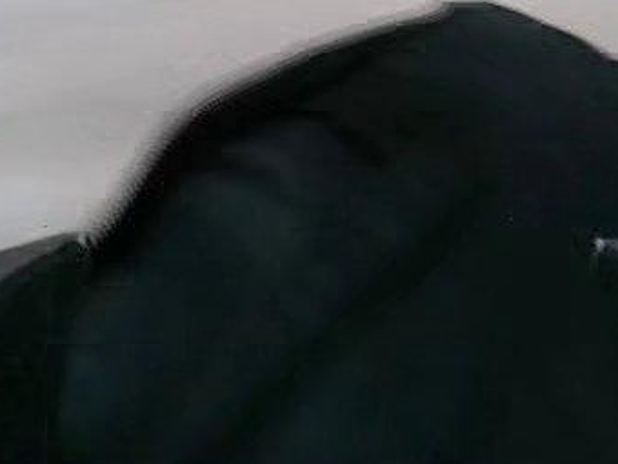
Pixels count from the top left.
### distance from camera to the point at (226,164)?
8.5 in

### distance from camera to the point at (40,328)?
3.2 in

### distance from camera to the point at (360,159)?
8.6 in

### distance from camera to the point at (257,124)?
8.8 in

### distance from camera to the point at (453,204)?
8.4 in

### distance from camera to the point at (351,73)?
9.5 in

